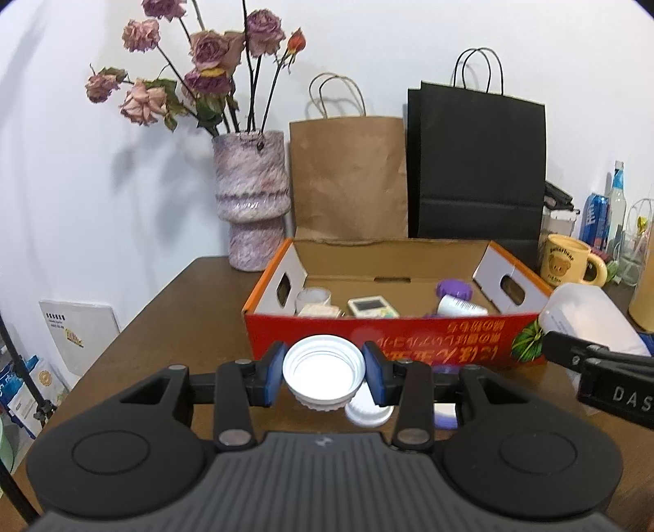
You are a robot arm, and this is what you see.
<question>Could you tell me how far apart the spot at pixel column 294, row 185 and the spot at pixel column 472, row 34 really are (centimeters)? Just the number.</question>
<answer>50</answer>
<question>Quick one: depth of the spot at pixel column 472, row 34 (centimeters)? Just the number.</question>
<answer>43</answer>
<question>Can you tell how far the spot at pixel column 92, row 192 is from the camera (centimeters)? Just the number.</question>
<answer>59</answer>
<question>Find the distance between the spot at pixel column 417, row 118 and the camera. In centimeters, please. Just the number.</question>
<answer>45</answer>
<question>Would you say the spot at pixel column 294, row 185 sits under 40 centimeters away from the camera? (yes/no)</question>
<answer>No</answer>
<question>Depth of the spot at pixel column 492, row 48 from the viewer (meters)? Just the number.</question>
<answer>0.43</answer>
